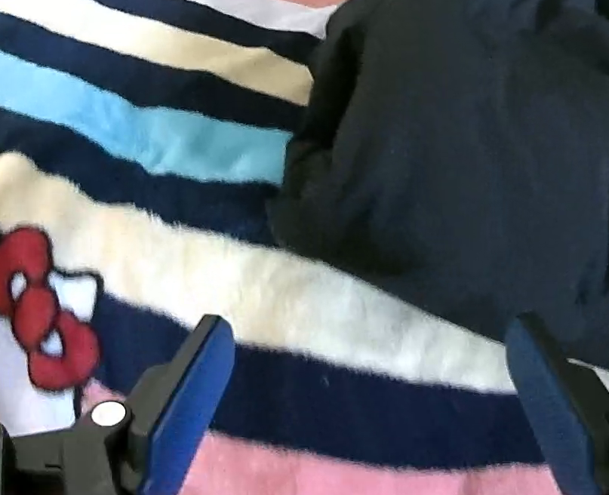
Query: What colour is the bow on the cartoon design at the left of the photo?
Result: Red
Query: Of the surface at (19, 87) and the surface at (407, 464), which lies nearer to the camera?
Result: surface at (407, 464)
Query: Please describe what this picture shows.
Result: A dark piece of fabric lies on a multicoloured striped blanket with a cartoon design at the left, while two gripper fingers are visible near the bottom of the view.
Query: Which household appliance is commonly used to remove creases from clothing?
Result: A clothes iron
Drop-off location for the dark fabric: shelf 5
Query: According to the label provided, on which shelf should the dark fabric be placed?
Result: The dark fabric should be placed on shelf 5.
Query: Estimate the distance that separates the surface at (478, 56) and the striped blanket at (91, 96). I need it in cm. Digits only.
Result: 22.3
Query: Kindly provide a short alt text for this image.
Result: A robotic gripper is positioned over a striped blanket with dark fabric lying on it.
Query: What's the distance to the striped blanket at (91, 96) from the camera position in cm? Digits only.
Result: 25.4
